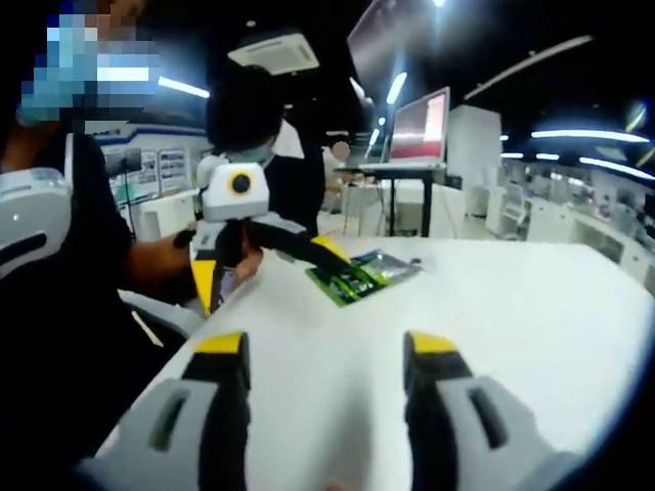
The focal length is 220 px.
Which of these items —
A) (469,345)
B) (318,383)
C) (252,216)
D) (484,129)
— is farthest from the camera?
(484,129)

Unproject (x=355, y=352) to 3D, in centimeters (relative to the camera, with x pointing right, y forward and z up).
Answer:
(2.8, 18.9, -10.8)

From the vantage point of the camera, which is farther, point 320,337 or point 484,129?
point 484,129

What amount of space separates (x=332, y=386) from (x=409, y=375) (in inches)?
3.98

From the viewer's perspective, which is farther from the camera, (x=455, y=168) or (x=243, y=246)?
(x=455, y=168)

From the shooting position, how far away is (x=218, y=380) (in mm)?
64

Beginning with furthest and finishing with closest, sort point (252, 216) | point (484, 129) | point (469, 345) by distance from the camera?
point (484, 129)
point (252, 216)
point (469, 345)

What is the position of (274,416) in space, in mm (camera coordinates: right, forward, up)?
(-39, 118, -132)

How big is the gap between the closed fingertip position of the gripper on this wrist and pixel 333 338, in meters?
0.093

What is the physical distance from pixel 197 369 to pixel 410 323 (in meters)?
0.224

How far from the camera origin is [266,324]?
0.224 meters

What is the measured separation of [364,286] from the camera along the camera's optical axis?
0.983 ft

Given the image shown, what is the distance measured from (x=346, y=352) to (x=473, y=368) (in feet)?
0.438

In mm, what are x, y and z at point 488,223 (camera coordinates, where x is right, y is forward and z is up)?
(2830, 2974, 326)

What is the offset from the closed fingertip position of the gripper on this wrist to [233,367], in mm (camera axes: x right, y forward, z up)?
(-51, -54, 2)

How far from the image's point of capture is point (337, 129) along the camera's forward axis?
506.6 centimetres

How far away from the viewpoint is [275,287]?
0.995 ft

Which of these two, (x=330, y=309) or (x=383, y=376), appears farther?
(x=330, y=309)

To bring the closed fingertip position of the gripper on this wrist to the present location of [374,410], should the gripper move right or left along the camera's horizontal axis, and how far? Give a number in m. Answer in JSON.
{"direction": "right", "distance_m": 0.025}

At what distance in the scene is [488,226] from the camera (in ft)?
9.745

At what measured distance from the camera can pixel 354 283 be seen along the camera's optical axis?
30.9 centimetres

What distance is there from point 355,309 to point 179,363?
8.39 inches

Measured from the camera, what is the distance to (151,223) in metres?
2.292

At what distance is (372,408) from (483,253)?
0.432m

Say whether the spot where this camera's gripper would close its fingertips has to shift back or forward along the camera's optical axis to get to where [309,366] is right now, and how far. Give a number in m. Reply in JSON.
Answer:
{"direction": "forward", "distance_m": 0.044}

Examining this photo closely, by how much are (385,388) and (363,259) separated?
0.862 ft

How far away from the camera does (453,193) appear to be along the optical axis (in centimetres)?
169.9
